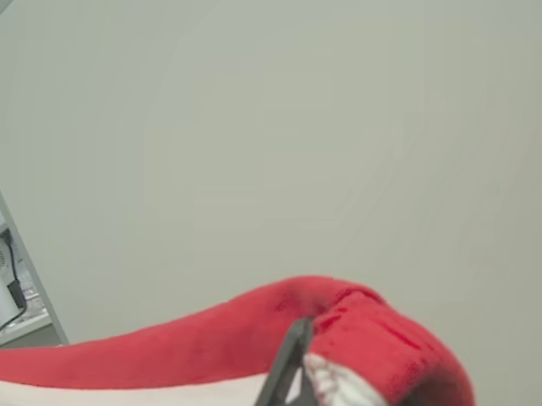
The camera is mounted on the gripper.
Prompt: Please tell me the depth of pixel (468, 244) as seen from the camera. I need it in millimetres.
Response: 587 mm

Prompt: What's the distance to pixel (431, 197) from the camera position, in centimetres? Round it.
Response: 61 cm

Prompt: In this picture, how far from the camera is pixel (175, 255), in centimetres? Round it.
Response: 85 cm

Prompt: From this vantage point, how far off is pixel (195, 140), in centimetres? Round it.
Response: 79 cm

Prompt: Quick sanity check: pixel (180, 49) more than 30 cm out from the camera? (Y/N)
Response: Y

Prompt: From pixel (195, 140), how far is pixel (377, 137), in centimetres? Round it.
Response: 28 cm

